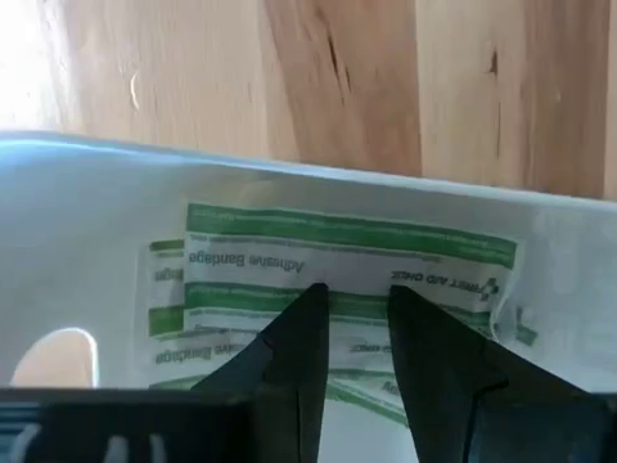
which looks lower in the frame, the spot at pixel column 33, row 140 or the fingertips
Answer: The fingertips.
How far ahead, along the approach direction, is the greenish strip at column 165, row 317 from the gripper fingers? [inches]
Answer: 0.5 inches.
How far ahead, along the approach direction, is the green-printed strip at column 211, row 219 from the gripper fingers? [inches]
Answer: 0.5 inches.
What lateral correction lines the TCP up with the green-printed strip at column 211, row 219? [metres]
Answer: 0.042 metres to the left.
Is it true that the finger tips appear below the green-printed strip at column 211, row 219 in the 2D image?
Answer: Yes.
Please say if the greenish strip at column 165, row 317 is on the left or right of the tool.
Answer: Left.
